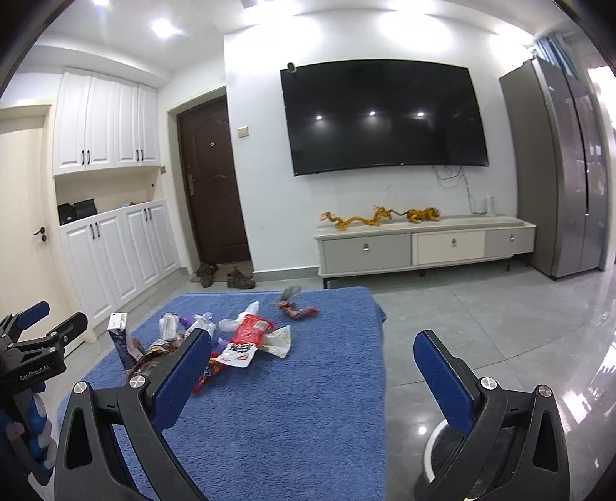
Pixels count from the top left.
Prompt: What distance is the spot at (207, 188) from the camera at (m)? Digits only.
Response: 2.45

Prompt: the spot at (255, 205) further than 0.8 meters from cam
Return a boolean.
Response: true

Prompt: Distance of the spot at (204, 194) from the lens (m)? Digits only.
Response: 2.48

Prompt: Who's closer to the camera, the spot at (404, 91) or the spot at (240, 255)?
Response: spot at (404, 91)

